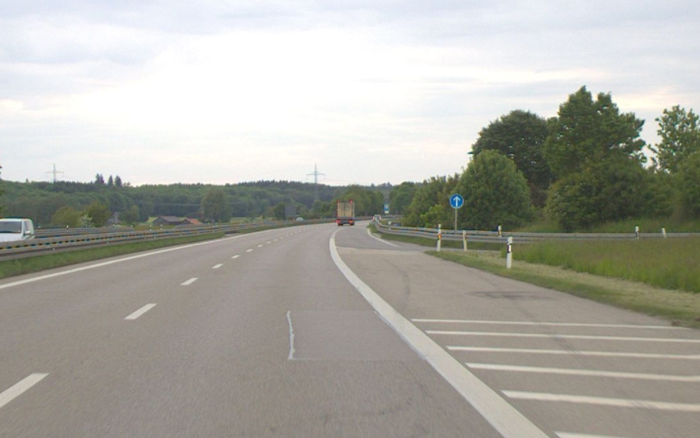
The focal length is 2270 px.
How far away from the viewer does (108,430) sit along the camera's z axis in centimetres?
1587

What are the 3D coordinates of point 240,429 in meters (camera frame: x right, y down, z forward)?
(-0.77, 1.48, 16.05)

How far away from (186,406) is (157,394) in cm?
87

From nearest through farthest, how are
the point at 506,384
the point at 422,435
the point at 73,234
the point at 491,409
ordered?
the point at 422,435
the point at 491,409
the point at 506,384
the point at 73,234

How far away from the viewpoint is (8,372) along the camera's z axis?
21278 millimetres

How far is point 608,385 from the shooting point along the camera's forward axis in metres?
20.1

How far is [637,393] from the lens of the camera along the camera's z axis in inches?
752

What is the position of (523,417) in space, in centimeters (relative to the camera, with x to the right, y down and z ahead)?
(130, 148, 1705)

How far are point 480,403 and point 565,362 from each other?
5.24m

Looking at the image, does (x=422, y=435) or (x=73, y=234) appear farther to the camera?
(x=73, y=234)

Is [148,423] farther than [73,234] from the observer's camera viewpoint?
No

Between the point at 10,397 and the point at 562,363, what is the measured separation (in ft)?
22.0

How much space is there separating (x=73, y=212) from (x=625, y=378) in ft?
179

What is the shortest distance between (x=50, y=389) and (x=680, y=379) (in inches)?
228

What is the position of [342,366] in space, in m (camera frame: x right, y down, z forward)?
(-0.08, 1.46, 22.59)

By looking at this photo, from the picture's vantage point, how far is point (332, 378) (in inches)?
820

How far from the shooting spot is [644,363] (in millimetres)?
23292

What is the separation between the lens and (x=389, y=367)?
74.0 feet

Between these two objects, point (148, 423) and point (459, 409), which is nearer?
point (148, 423)

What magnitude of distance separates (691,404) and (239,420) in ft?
12.6

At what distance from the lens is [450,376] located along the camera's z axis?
2141cm

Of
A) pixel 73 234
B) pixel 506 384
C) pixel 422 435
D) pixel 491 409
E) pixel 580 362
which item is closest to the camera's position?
pixel 422 435

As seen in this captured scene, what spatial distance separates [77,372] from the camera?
21452 mm
